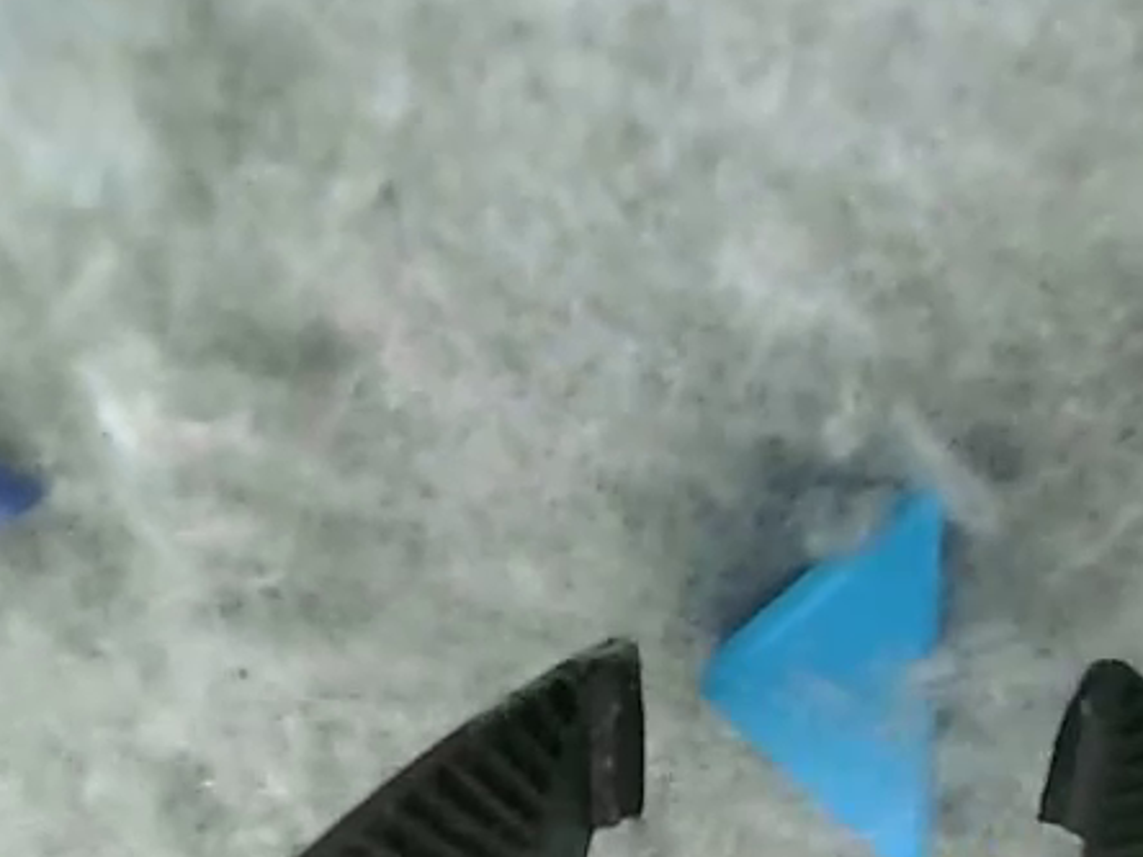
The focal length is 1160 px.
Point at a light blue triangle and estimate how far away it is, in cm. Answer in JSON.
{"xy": [850, 691], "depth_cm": 12.4}
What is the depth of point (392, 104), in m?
0.106
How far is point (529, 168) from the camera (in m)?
0.109
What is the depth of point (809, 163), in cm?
10.9
